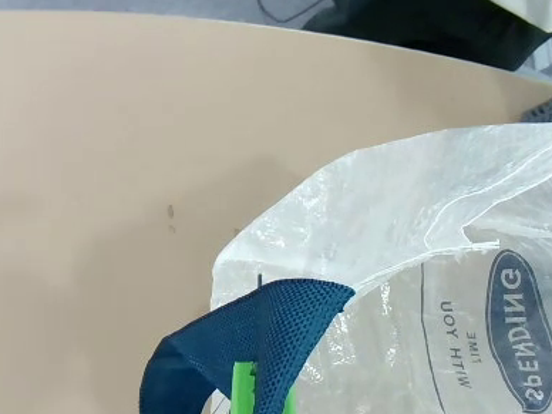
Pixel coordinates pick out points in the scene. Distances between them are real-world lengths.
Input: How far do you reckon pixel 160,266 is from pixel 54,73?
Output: Roughly 178 millimeters.
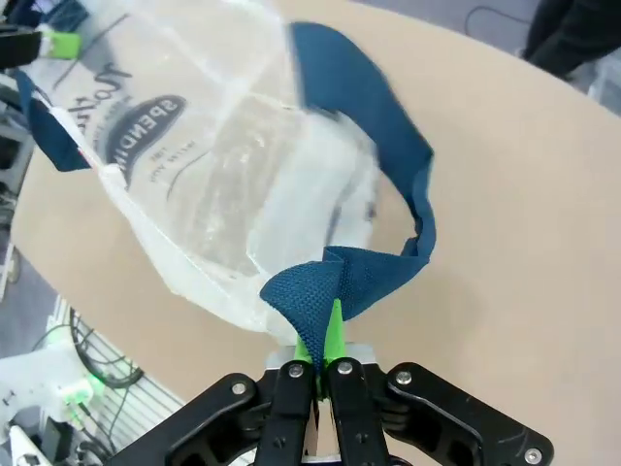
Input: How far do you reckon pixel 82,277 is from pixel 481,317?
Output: Roughly 594 millimeters.
